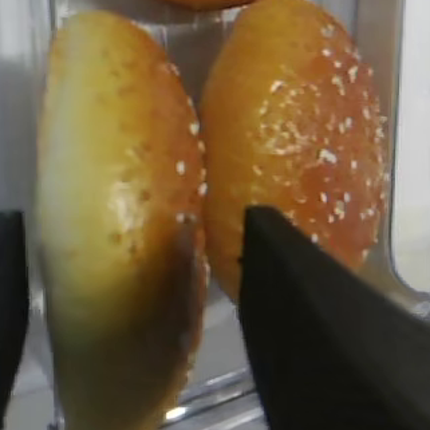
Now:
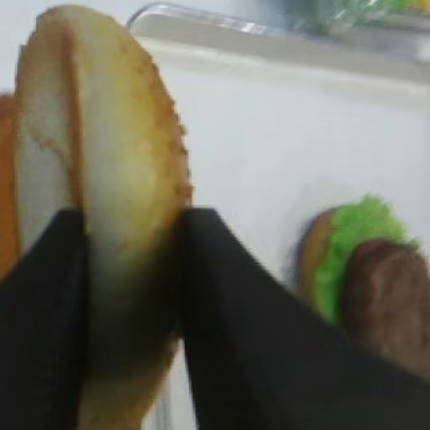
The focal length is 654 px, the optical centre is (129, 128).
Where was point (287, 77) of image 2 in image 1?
out of view
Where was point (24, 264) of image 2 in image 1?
on the gripper
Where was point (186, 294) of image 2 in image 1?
on the gripper
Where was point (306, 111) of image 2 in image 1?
out of view
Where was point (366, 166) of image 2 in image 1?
out of view
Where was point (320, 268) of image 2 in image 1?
out of view
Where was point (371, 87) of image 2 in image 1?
out of view
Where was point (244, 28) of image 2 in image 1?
out of view
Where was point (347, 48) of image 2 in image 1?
out of view
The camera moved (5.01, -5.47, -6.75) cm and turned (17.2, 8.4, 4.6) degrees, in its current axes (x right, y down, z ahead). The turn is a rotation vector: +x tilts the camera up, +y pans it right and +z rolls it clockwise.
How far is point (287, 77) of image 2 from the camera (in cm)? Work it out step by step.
In image 1: out of view, so can't triangulate
Depth ~ 41.9 cm
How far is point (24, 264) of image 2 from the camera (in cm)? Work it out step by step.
In image 1: it moves with the camera, so can't triangulate
Depth ~ 9.4 cm
